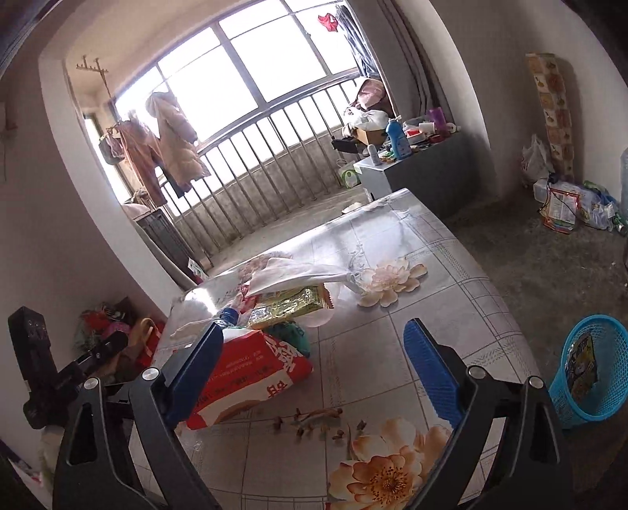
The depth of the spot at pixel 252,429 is 230 mm.
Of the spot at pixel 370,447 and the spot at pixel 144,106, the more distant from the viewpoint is the spot at pixel 144,106.
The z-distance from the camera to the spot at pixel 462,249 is 317 mm.
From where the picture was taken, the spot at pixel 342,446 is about 176 mm away.
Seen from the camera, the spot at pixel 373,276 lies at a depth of 360 mm.
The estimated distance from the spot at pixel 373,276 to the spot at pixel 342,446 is 246 mm.
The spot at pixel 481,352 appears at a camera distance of 181 mm.
